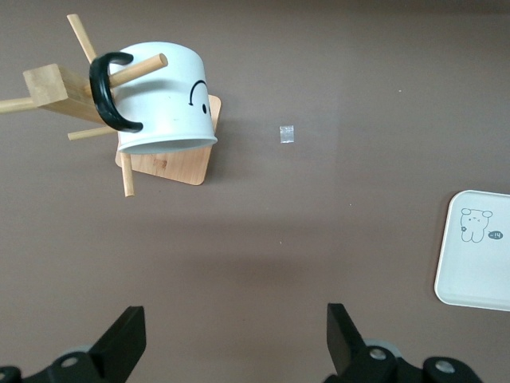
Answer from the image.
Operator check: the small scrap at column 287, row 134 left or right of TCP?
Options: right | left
right
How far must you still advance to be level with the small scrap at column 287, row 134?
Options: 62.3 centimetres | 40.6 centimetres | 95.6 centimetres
40.6 centimetres
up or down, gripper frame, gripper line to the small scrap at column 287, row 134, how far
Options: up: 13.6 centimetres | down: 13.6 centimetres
up: 13.6 centimetres
